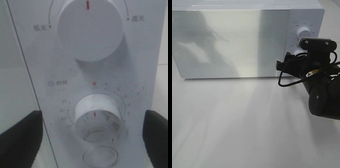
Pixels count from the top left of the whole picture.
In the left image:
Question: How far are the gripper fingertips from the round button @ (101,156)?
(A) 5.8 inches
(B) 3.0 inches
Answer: B

